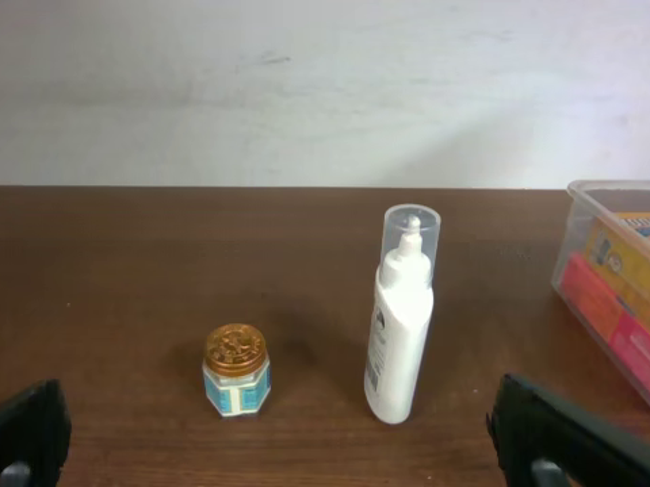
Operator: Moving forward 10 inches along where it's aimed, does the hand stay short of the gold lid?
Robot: No
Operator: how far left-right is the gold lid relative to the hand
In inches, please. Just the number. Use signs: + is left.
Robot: 1.2
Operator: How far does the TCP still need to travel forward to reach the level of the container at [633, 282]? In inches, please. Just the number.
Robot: 7.9
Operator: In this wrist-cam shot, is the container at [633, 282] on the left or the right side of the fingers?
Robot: right
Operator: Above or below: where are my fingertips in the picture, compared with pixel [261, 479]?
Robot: Above
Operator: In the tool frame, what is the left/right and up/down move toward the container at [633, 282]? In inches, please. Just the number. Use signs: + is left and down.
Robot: (-9.9, 3.6)
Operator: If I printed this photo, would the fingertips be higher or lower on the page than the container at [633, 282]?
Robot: Lower
